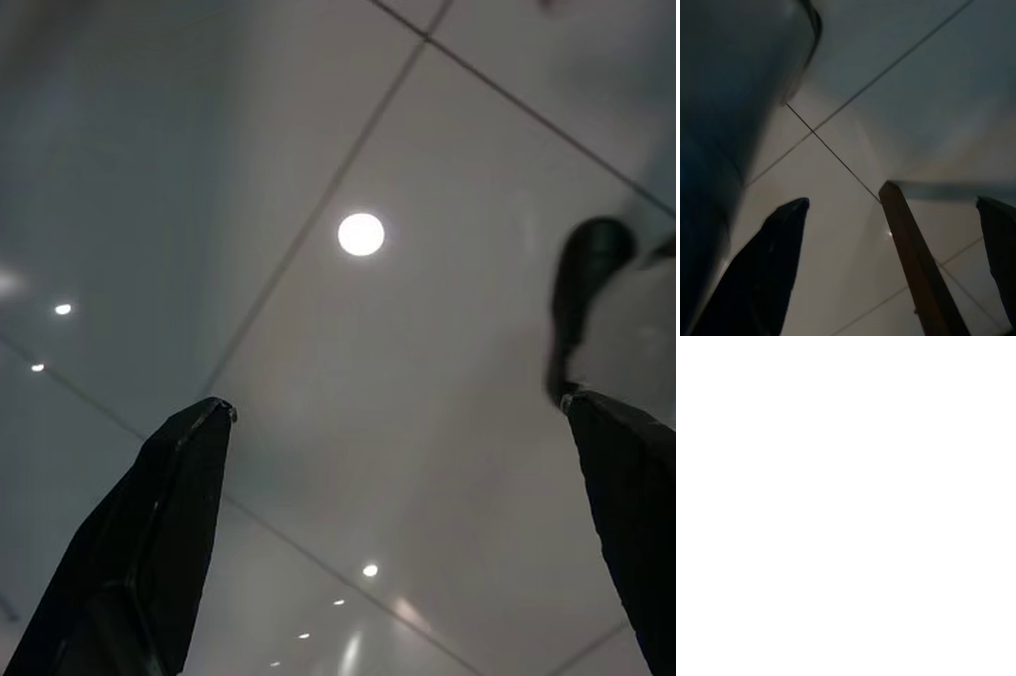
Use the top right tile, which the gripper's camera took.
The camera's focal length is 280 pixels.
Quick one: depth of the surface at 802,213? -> around 10.7 centimeters
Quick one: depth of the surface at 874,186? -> around 63.6 centimeters
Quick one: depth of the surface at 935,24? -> around 47.5 centimeters
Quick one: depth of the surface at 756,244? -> around 8.0 centimeters
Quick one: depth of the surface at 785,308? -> around 8.5 centimeters
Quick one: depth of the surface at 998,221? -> around 9.2 centimeters
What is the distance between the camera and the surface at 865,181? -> around 63.0 centimeters
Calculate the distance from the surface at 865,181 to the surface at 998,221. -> around 53.8 centimeters
